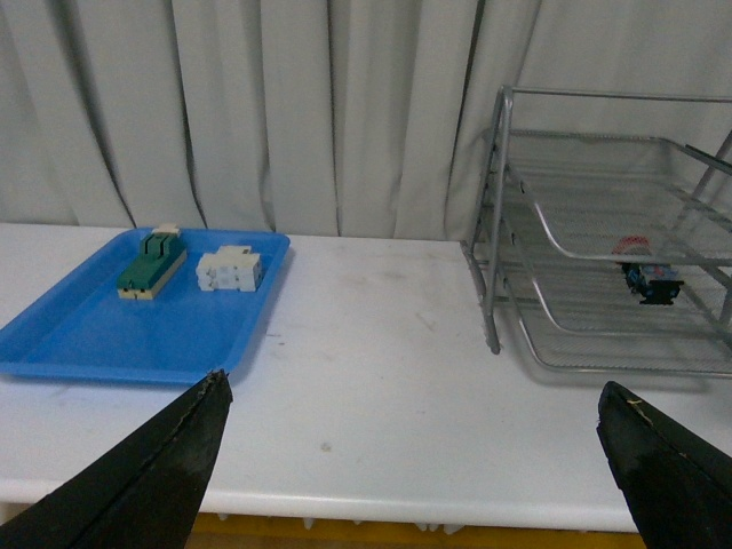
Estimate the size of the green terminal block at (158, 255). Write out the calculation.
Actual size ≈ 11.6 cm
Opposite edges: (125, 297), (179, 231)
Size in the image = √((179 − 125)² + (297 − 231)²) = 85 px
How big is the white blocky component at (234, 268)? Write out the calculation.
Actual size ≈ 8.1 cm
Opposite edges: (197, 268), (261, 268)
Size in the image = 261 − 197 = 64 px
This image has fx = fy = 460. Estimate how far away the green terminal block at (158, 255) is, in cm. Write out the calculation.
Depth = focal length × actual size ÷ size in the image = 460 × 11.6 ÷ 85 = 62.8 cm
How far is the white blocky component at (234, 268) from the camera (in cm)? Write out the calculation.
Depth = focal length × actual size ÷ size in the image = 460 × 8.1 ÷ 64 = 58.2 cm
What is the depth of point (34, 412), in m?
0.43
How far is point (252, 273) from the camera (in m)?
0.58
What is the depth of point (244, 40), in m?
0.58
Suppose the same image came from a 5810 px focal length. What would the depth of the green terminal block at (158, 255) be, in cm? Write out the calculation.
Depth = focal length × actual size ÷ size in the image = 5810 × 11.6 ÷ 85 = 792.9 cm
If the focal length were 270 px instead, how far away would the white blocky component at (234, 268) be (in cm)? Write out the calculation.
Depth = focal length × actual size ÷ size in the image = 270 × 8.1 ÷ 64 = 34.2 cm
